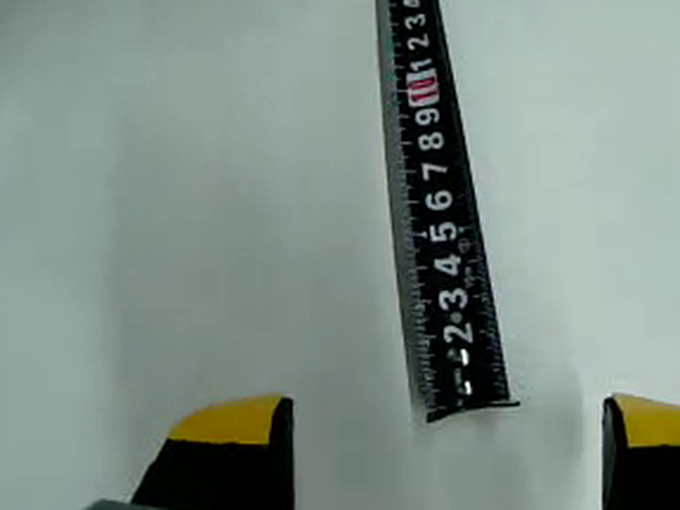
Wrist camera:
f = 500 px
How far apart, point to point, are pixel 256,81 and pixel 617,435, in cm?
16.5 centimeters
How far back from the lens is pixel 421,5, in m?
0.166 meters
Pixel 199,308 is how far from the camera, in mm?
165 millimeters
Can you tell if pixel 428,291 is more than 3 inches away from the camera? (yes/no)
Yes
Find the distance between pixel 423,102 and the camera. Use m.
0.156 meters
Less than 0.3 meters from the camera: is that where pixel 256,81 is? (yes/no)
Yes
